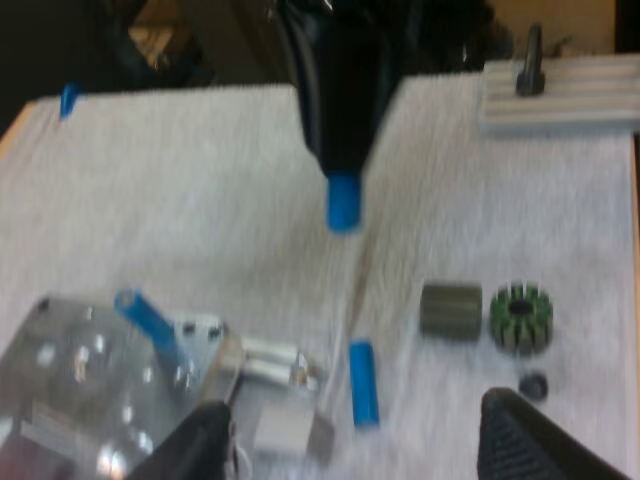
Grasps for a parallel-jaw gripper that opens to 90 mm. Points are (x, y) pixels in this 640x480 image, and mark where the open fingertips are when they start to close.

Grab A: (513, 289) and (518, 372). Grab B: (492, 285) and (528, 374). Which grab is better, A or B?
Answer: A

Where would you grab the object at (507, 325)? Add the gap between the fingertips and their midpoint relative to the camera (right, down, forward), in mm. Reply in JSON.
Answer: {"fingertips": [[502, 370], [561, 303]], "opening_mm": 67, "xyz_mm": [140, 59, 426]}

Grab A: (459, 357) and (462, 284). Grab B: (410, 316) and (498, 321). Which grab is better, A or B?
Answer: A

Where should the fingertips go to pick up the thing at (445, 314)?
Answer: [[417, 359], [480, 276]]

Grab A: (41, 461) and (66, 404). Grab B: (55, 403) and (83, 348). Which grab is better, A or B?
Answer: A

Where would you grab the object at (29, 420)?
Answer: [[45, 469], [65, 396]]

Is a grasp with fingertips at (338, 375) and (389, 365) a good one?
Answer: Yes

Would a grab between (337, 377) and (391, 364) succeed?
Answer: Yes

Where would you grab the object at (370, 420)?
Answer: [[338, 389], [391, 382]]

